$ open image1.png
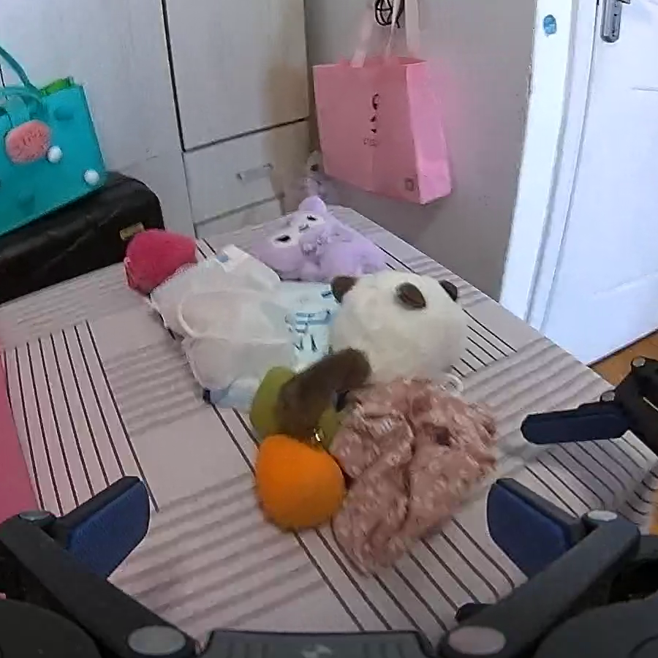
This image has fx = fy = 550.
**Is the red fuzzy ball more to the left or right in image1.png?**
left

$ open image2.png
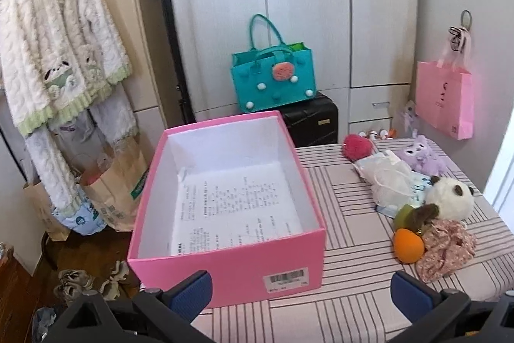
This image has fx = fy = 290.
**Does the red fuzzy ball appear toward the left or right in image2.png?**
right

